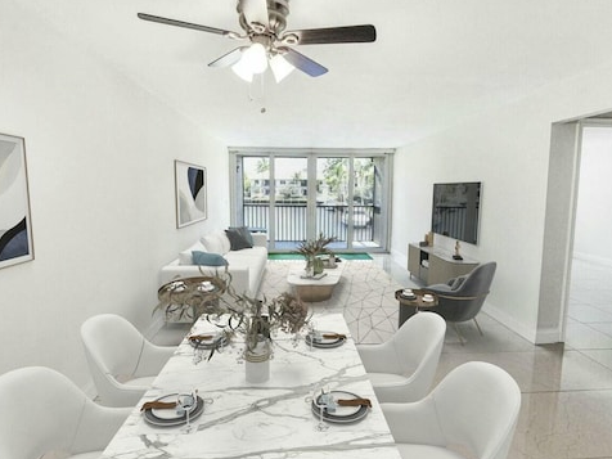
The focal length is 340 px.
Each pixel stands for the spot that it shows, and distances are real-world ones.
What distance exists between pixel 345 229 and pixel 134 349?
6.56 meters

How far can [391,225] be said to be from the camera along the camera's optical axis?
8039 millimetres

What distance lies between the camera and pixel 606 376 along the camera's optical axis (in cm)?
292

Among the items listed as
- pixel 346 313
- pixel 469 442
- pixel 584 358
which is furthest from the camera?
pixel 346 313

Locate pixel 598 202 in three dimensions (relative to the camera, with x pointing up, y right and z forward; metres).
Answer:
(0.55, 5.93, 7.07)

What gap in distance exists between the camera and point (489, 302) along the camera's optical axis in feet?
14.0

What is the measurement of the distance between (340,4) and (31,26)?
1.75 m

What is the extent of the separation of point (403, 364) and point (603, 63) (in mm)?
2711

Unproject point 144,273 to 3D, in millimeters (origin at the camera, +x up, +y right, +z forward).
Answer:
(-437, -1622, 3447)

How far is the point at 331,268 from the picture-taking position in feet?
17.3

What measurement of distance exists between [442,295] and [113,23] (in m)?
3.41

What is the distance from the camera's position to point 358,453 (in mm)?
1081

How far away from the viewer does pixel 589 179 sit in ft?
23.5

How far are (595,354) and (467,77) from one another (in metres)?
2.85

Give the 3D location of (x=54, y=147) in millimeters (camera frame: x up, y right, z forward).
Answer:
(523, -1596, 2163)

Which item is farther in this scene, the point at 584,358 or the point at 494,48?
the point at 584,358

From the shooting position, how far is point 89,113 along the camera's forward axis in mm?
2514

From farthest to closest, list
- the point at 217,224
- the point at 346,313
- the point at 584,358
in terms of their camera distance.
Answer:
the point at 217,224, the point at 346,313, the point at 584,358

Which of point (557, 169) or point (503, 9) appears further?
point (557, 169)

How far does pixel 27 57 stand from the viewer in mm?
1925

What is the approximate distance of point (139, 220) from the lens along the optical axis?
3343mm

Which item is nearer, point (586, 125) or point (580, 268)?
point (586, 125)

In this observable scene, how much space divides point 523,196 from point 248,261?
3502mm
